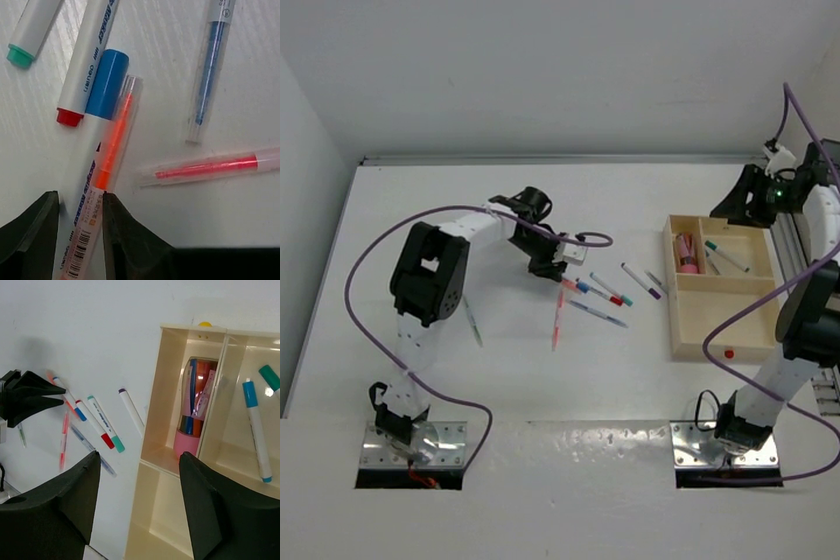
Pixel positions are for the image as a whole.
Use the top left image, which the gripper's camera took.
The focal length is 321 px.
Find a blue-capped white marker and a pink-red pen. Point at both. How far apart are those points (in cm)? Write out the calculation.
Blue-capped white marker: pixel (106, 83), depth: about 14.3 cm
Pink-red pen: pixel (237, 163), depth: about 14.8 cm
Difference in the image plane: about 7.1 cm
Depth difference = 14.8 - 14.3 = 0.5 cm
Distance = sqrt(difference in the image plane^2 + depth difference^2) = sqrt(7.1^2 + 0.5^2) = 7.1 cm
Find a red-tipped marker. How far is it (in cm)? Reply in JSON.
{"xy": [91, 43], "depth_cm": 14.6}
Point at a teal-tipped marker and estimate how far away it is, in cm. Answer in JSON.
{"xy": [43, 10], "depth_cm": 14.4}
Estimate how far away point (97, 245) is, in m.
0.157
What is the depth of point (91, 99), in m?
0.146
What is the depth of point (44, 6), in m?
0.144
